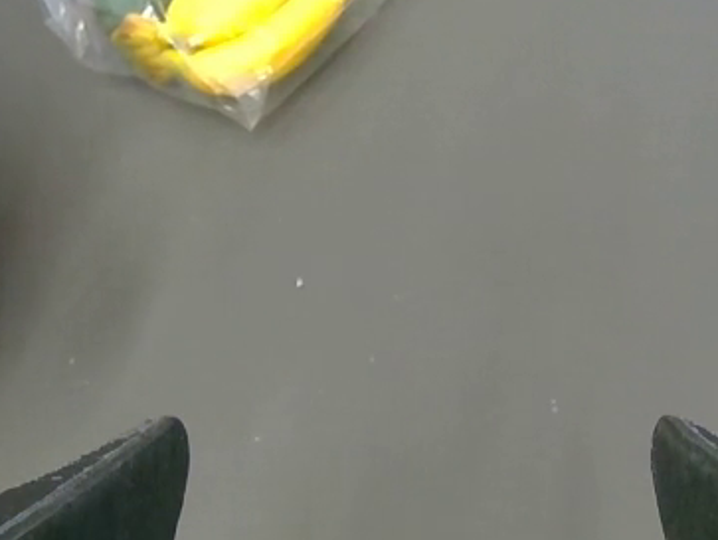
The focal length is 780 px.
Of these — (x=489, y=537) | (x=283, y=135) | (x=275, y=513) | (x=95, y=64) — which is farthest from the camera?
(x=95, y=64)

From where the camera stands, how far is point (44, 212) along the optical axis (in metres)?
0.60

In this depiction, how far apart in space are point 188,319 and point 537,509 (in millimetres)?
253

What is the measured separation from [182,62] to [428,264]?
0.810 ft

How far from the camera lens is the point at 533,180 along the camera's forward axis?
0.50 metres

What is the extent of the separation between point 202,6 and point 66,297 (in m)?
0.23

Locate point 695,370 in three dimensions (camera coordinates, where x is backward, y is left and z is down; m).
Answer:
(-0.398, -0.181, 0.054)

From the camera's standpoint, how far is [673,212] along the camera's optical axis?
0.46m

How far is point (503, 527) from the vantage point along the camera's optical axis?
38.0cm

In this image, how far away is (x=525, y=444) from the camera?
0.40 m

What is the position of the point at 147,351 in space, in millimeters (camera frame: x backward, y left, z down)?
(-503, 133, 52)

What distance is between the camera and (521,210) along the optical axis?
489mm

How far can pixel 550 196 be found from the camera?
19.26 inches

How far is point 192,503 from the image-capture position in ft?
1.43

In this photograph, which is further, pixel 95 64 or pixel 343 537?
pixel 95 64

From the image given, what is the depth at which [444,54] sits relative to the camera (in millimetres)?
589

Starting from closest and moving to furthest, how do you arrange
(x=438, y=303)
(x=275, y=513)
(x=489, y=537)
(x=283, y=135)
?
(x=489, y=537), (x=275, y=513), (x=438, y=303), (x=283, y=135)

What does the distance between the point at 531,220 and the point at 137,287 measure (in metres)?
0.26

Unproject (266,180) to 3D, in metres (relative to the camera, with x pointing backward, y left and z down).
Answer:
(-0.560, 0.064, -0.062)

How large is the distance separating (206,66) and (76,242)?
0.16 meters

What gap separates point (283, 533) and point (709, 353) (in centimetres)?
24.9

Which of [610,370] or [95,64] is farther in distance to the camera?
[95,64]

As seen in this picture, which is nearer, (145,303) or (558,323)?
(558,323)
